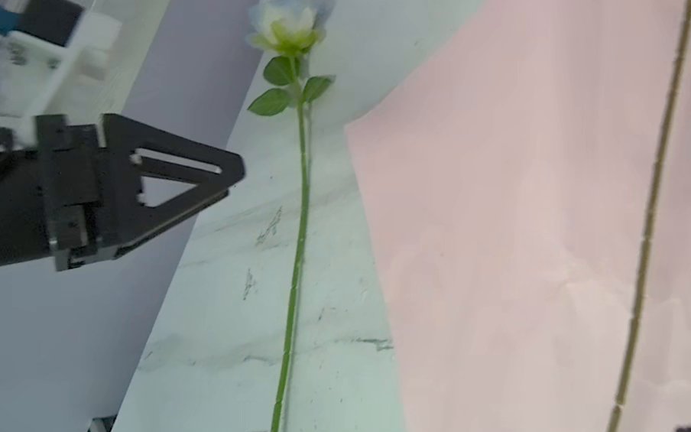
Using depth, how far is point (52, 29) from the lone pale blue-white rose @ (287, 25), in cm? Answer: Around 26.5 cm
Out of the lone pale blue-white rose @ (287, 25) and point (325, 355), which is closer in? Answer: Point (325, 355)
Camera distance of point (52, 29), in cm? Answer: Around 33.2 cm
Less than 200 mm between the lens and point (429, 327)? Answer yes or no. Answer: No
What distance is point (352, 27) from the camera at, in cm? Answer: Around 52.2 cm
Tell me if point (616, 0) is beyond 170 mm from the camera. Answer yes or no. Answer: Yes
